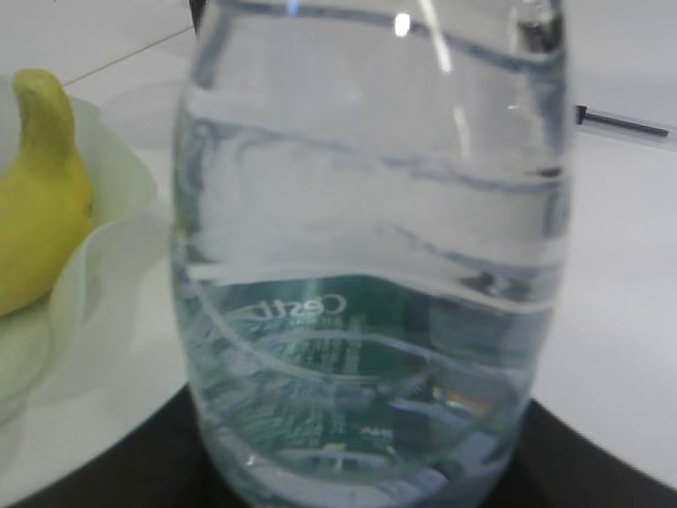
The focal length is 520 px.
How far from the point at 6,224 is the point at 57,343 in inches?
1.99

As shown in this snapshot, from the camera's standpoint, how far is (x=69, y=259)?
0.19 metres

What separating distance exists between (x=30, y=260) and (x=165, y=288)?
5.4 cm

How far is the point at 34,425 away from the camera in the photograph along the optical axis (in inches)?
6.91

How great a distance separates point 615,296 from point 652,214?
0.210 feet

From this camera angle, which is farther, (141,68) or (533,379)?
(141,68)

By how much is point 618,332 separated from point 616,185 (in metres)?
0.10

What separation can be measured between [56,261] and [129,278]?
0.133ft

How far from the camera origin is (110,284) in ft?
0.73

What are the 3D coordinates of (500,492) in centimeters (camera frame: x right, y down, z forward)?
(2.4, 3.7, 7.7)

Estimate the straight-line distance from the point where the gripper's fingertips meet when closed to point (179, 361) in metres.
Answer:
0.10

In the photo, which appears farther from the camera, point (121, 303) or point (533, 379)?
point (121, 303)

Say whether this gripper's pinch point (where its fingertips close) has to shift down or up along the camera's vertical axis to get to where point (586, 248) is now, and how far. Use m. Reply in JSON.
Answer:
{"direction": "up", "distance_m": 0.027}

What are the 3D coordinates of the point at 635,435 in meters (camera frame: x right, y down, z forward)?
(0.097, 0.065, 0.172)

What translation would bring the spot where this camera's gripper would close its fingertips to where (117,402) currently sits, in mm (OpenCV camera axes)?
(-79, 26, 61)

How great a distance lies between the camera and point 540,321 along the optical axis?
0.21 meters

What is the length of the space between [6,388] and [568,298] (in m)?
0.21

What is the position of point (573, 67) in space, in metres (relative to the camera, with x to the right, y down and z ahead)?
(0.166, -0.120, 0.371)

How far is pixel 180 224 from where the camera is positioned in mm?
249

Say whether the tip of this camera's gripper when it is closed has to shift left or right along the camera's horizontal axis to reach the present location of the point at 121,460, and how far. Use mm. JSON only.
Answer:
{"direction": "left", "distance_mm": 32}

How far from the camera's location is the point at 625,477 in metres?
0.07

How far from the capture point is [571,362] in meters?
0.19

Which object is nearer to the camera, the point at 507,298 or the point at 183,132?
the point at 507,298

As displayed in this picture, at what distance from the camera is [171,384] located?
0.613ft

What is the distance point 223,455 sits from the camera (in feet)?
0.29

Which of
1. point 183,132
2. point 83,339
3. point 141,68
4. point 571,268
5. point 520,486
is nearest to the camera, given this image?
point 520,486

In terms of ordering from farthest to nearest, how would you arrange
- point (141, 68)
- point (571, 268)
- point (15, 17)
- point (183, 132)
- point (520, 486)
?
point (15, 17)
point (141, 68)
point (183, 132)
point (571, 268)
point (520, 486)
